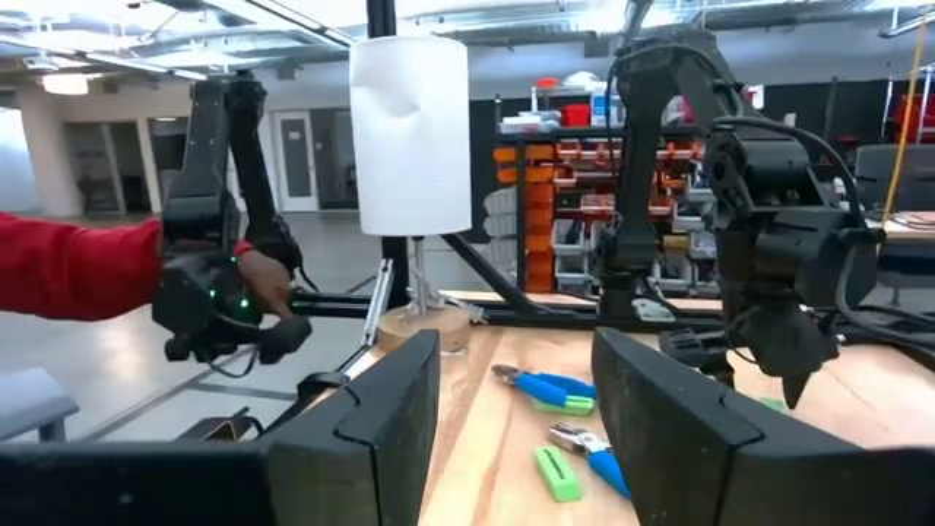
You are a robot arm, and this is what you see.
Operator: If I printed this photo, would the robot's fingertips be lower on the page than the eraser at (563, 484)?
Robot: No.
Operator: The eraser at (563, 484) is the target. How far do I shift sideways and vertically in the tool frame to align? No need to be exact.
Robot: In the end effector's frame, pointing the fingers straight at the eraser at (563, 484) calls for a shift of 7 centimeters to the right and 24 centimeters down.
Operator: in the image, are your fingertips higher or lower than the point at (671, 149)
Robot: The fingertips are lower in the image.
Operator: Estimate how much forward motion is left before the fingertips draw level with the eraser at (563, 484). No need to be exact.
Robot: Moving straight along its axis, the tool tip reaches the level of the eraser at (563, 484) after 20 centimeters.
